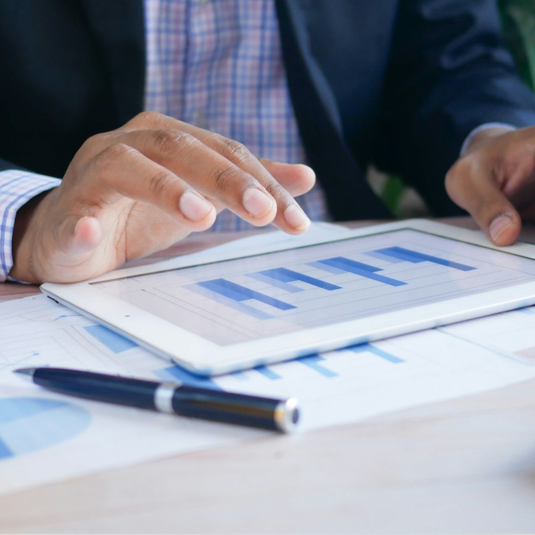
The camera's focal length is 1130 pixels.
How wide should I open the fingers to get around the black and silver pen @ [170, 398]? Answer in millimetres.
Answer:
Maybe 11 millimetres.
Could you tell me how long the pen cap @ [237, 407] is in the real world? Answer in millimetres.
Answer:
Approximately 50 millimetres.
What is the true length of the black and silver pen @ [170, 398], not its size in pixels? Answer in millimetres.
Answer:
It comes to about 115 millimetres.
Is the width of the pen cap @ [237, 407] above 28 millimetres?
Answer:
No
